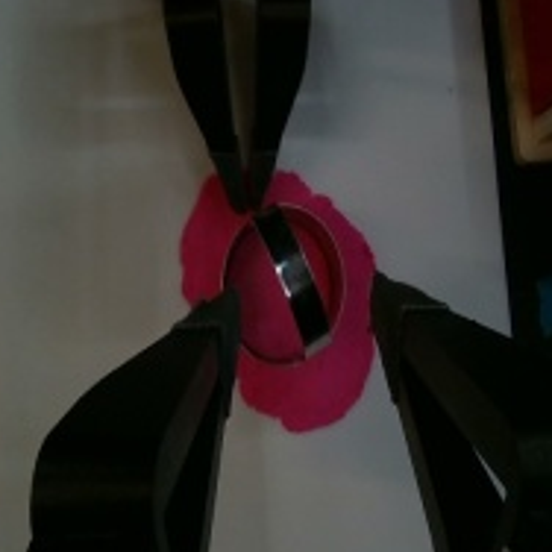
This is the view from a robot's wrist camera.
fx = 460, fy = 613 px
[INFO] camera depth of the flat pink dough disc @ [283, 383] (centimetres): 23.7
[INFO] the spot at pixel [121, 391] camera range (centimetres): 8.7
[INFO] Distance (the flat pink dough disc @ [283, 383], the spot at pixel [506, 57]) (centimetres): 19.0
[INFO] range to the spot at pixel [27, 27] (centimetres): 23.8
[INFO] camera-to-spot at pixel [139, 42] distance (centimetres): 24.3
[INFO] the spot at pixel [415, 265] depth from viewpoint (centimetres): 25.2
